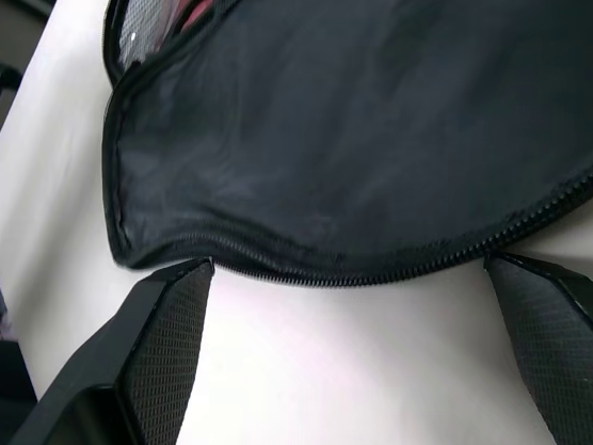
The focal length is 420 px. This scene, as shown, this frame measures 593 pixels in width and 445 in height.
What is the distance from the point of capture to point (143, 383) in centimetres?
6.4

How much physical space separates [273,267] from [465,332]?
0.064 m

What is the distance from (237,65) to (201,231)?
0.276 feet

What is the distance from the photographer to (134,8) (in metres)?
0.316

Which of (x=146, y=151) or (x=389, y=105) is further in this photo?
(x=146, y=151)

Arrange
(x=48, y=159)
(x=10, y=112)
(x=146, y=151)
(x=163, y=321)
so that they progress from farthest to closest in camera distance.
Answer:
(x=10, y=112) > (x=48, y=159) > (x=146, y=151) > (x=163, y=321)

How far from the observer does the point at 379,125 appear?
128 mm

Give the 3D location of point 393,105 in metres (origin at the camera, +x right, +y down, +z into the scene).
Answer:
(0.029, -0.035, 0.126)

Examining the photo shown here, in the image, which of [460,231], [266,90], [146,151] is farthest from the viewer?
[146,151]

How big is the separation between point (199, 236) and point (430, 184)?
103 mm

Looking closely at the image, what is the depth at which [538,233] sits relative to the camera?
0.304 ft

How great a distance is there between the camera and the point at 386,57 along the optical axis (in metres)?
0.133

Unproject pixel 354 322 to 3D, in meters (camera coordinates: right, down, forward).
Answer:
(0.017, 0.029, 0.121)

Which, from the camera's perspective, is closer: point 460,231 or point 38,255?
point 460,231

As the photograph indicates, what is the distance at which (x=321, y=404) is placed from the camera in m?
0.125

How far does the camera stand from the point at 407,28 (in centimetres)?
12.9

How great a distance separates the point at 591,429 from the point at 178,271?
0.078 meters

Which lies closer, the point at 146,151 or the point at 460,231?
the point at 460,231

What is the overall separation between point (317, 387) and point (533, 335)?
68 millimetres

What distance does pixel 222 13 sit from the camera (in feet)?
0.755

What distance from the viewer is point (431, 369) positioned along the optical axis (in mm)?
105

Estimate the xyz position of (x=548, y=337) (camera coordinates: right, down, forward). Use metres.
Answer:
(0.046, 0.021, 0.074)

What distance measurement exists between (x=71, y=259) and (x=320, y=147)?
22.2cm
